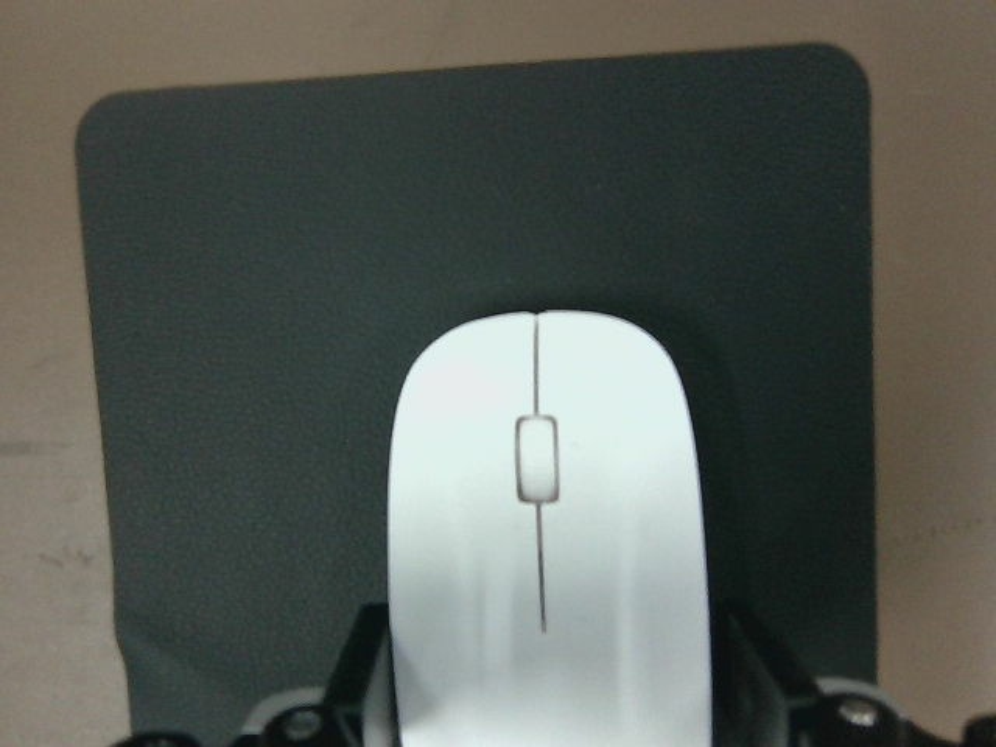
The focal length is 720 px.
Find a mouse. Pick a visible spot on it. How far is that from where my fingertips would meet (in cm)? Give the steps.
Where the fingertips would meet: pixel (554, 636), depth ≈ 16.0 cm
Mouse: pixel (548, 592), depth ≈ 12.6 cm
Forward = object depth - fingertip depth = 12.6 - 16.0 = -3.4 cm
Right of the fingertips ≈ -0.4 cm
Down from the fingertips ≈ -2.0 cm
Total distance = √(forward² + right² + down²) = √((-3.4)² + (-0.4)² + (-2.0)²) = 4.0 cm
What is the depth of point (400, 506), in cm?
12.9
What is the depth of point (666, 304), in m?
0.145
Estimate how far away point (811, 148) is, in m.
0.141
